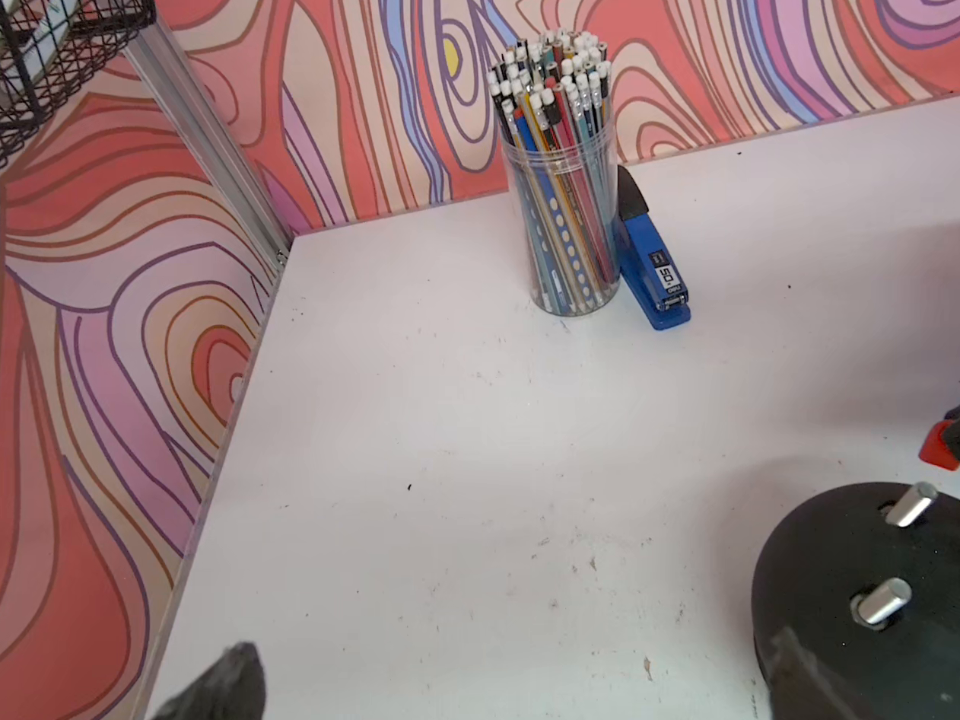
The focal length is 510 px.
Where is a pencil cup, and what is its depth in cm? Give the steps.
Location: (564, 183)
Opposite edges: (524, 231), (615, 213)
Size in the image = sqrt((615 - 524)^2 + (231 - 213)^2) = 93 px
True size ≈ 7.3 cm
Depth = focal length * true size / size in the image = 510 * 7.3 / 93 = 40.0 cm
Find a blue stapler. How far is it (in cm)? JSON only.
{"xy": [650, 272], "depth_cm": 42.2}
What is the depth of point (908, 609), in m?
0.19
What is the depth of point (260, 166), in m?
0.59
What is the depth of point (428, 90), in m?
0.54
